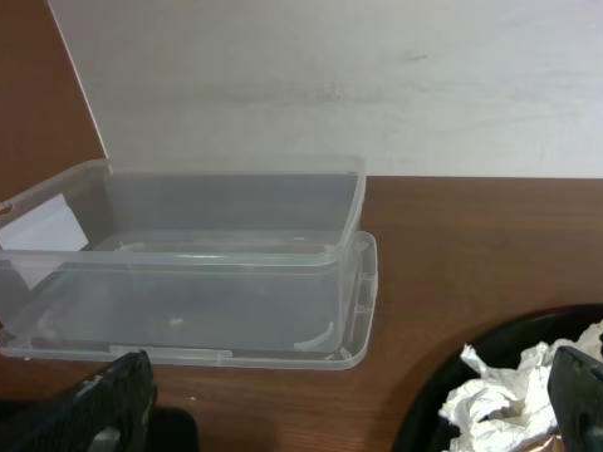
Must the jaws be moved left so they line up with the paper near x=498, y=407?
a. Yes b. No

b

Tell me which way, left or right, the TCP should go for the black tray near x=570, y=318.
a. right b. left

a

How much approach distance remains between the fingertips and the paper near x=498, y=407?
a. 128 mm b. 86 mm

b

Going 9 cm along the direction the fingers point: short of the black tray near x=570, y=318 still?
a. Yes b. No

a

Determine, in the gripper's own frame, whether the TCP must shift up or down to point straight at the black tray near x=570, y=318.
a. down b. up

a

